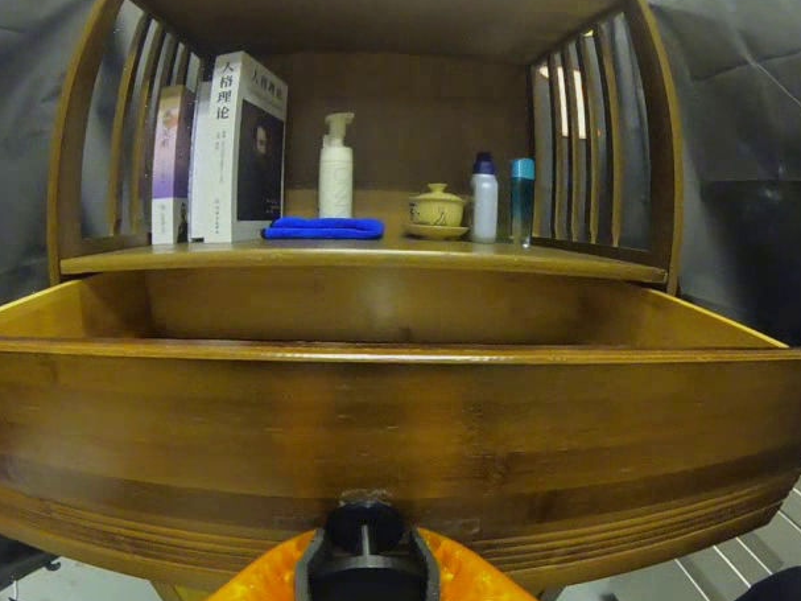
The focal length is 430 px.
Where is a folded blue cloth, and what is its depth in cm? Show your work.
Pixel: (325, 229)
Edges: (267, 228), (384, 228)
Size in pixels = 384 - 267 = 117 px
True size ≈ 13.9 cm
Depth = focal length · true size / size in pixels = 430 · 13.9 / 117 = 51.1 cm
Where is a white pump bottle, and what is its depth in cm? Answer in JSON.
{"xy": [337, 167], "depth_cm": 49.6}
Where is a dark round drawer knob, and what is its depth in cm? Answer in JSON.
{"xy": [363, 530], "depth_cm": 13.8}
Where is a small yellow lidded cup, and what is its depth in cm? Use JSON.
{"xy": [437, 209], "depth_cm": 50.0}
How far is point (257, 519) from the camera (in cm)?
15.2
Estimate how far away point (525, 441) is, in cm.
14.4
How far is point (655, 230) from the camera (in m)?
0.31
